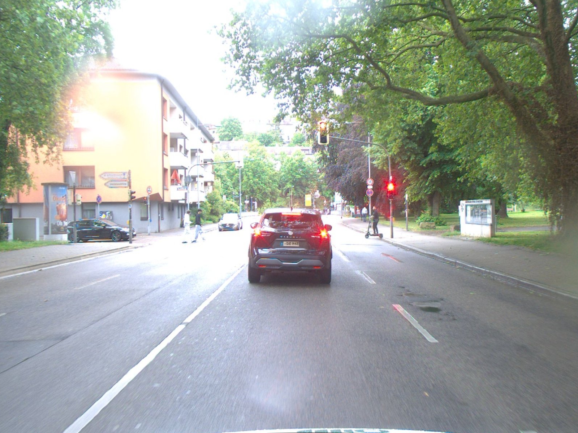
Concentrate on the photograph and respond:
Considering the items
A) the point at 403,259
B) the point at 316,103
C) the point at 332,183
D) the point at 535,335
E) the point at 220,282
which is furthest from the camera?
the point at 332,183

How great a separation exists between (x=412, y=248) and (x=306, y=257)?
1474 cm

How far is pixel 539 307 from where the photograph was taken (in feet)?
31.8

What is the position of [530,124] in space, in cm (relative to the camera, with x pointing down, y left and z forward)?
(-300, -828, 1963)

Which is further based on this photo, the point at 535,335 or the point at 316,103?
the point at 316,103

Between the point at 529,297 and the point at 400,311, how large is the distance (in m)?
3.30

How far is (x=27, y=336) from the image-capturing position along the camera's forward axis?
764cm

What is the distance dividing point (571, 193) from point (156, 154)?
105 ft

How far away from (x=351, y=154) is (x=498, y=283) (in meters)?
47.7

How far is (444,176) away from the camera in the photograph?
148 feet

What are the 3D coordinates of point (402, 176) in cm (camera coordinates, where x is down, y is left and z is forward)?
(-360, -1089, 5541)

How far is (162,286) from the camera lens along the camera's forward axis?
488 inches

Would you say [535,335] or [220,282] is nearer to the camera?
[535,335]

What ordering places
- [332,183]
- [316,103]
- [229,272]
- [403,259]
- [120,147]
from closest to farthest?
[229,272] → [403,259] → [316,103] → [120,147] → [332,183]

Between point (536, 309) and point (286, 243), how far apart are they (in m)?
4.98

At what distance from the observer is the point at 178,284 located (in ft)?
41.5

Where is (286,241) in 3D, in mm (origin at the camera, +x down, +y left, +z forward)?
(496, 54, 12062)

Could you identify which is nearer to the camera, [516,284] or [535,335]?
[535,335]

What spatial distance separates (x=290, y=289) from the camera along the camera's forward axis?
11.8m

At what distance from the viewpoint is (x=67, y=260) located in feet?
66.4

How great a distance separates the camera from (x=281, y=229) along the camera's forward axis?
39.8 feet

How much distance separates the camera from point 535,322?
8.38 meters

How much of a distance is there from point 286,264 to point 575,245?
11.3 metres
